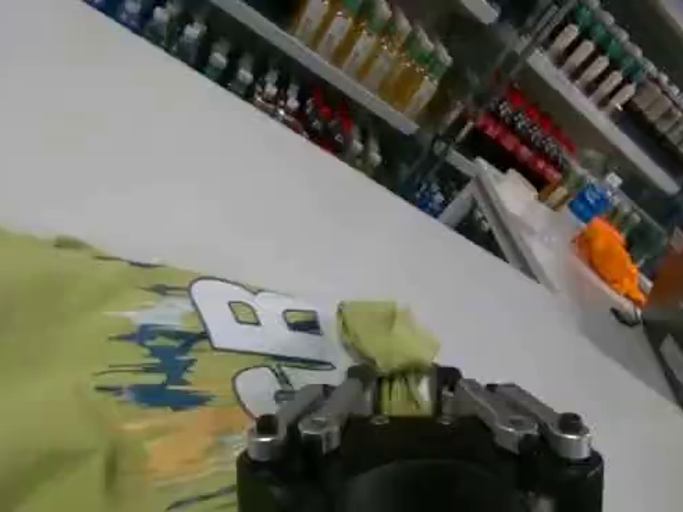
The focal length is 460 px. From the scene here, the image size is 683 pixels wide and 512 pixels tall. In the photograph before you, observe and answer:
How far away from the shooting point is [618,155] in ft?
5.91

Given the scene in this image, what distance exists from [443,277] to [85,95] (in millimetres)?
402

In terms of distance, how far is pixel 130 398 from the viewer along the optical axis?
226 millimetres

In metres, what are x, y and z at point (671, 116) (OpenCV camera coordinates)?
(1.084, -0.460, 1.423)

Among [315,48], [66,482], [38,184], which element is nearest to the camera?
[66,482]

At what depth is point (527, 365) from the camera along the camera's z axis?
522 millimetres

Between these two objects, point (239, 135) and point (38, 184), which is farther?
point (239, 135)

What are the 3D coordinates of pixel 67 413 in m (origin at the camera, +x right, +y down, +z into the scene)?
(-0.115, 0.067, 0.201)

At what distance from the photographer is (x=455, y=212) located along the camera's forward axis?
1.31 meters

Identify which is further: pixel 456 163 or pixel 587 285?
pixel 456 163

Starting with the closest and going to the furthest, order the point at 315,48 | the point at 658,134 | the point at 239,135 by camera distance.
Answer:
1. the point at 239,135
2. the point at 315,48
3. the point at 658,134

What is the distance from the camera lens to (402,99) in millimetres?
1306

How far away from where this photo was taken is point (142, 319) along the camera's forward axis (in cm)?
26.3

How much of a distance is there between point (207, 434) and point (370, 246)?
0.978ft

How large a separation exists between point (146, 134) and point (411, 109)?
40.79 inches

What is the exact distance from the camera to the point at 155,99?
451 millimetres

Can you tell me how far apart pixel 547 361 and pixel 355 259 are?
0.976 feet

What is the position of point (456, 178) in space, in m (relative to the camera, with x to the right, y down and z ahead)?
(0.394, -0.261, 1.534)

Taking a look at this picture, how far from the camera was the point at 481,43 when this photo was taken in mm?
1232

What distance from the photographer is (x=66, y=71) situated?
1.308 feet

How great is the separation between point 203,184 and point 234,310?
5.50 inches

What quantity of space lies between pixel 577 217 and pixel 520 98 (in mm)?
541
